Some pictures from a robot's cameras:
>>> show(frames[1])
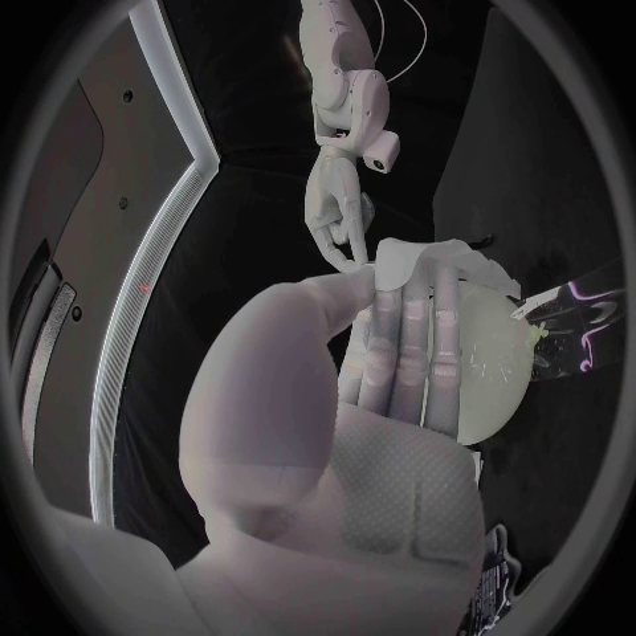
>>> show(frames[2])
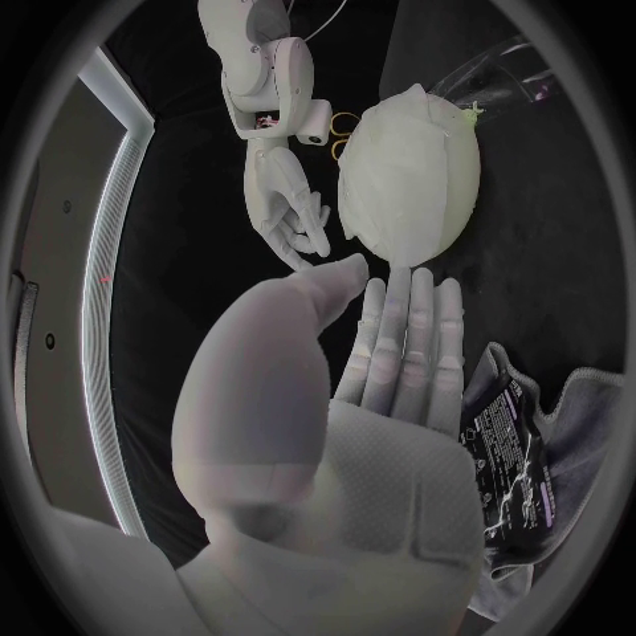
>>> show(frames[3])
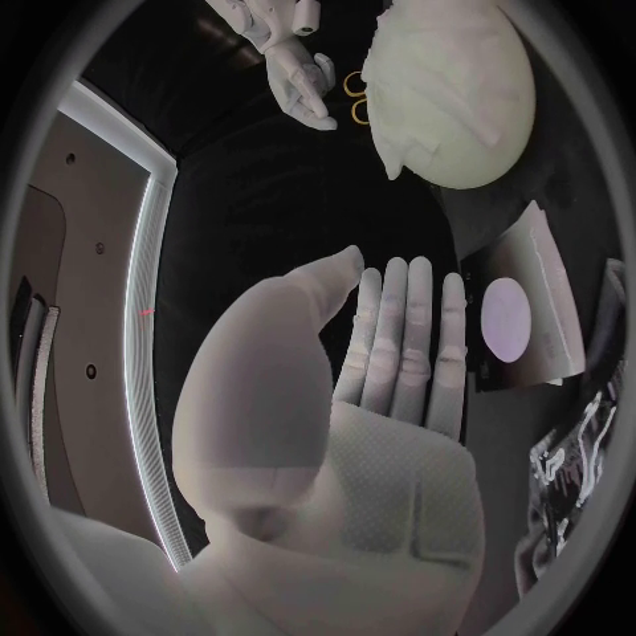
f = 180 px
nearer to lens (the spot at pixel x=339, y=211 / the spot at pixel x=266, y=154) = spot at pixel x=339, y=211
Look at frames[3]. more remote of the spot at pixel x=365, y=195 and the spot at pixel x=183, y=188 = spot at pixel x=183, y=188
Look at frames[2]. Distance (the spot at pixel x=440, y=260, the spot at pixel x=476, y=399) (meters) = 0.16
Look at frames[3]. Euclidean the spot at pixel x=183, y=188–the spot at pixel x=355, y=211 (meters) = 1.25
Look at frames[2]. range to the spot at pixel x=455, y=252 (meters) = 0.19
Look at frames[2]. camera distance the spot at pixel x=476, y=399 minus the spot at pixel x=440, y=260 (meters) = -0.08
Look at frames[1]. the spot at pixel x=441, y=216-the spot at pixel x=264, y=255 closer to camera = spot at pixel x=441, y=216
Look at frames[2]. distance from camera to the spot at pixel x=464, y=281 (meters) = 0.18
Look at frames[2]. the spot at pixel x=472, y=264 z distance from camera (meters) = 0.17
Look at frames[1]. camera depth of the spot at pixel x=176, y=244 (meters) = 1.00
